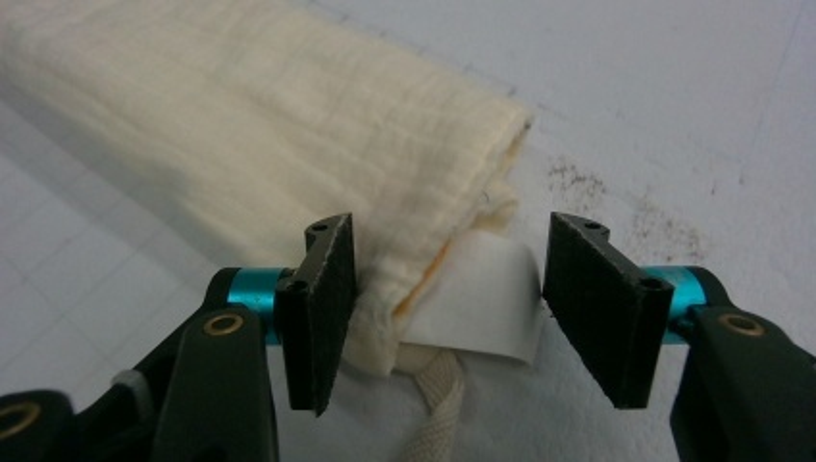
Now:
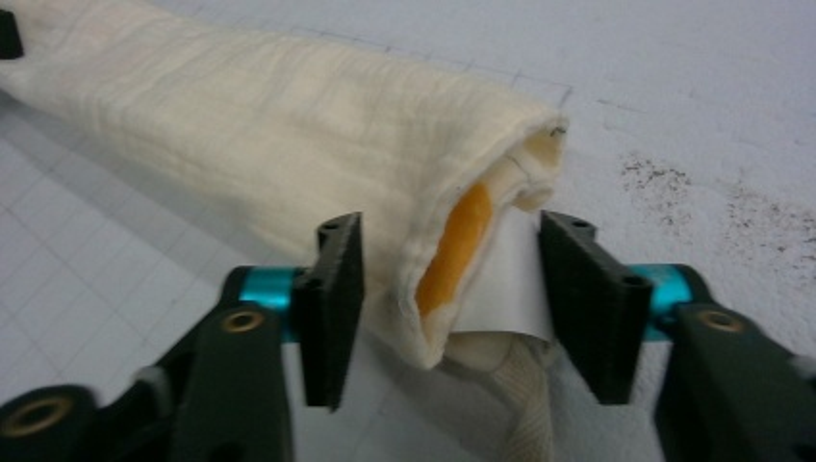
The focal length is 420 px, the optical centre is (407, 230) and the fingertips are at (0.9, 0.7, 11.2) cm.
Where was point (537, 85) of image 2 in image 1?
[485, 81]
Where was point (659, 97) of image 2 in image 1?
[590, 111]
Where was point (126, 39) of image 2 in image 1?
out of view
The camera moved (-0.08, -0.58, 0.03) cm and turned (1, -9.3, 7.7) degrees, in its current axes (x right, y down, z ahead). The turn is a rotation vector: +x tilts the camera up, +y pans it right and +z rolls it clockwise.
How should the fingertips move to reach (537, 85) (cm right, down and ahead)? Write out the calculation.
In image 1: (485, 81)
Lens distortion: small
Corrected for the turn = (485, 81) rotated by (-1, 9.3, -7.7) degrees = (536, 69)
Disparity in y = 69 - 85 = -16 px
Pixels from centre = 69 - 230 = -161 px
Depth = (focal length × move down - pixels from centre × move ahead) / disparity = (420 × (-0.58) - (-161) × 0.03) / (-16) = (-243.6 - (-4.83)) / (-16) = -238.77 / (-16) = 14.9 cm
Right of the camera = (x - centre x) × depth / focal length = (537 - 407) × 14.9 / 420 = 4.6 cm
Down from the camera = (y - centre y) × depth / focal length = (85 - 230) × 14.9 / 420 = -5.1 cm
From the fingertips = (right, down, depth) - fingertips = (4.6, -5.1, 14.9) - (0.9, 0.7, 11.2) = (3.7, -5.8, 3.7) cm
Is that point where the fingertips would close? no
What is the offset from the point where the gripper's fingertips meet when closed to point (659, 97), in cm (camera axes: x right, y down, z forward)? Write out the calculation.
In image 1: (590, 111)
Lens distortion: small
Corrected for the turn = (590, 111) rotated by (-1, 9.3, -7.7) degrees = (657, 79)
Disparity in y = 79 - 97 = -18 px
Pixels from centre = 79 - 230 = -151 px
Depth = (focal length × move down - pixels from centre × move ahead) / disparity = (420 × (-0.58) - (-151) × 0.03) / (-18) = (-243.6 - (-4.53)) / (-18) = -239.07 / (-18) = 13.3 cm
Right of the camera = (x - centre x) × depth / focal length = (659 - 407) × 13.3 / 420 = 8.0 cm
Down from the camera = (y - centre y) × depth / focal length = (97 - 230) × 13.3 / 420 = -4.2 cm
From the fingertips = (right, down, depth) - fingertips = (8.0, -4.2, 13.3) - (0.9, 0.7, 11.2) = (7.1, -4.9, 2.1) cm
Is that point where the fingertips would close? no
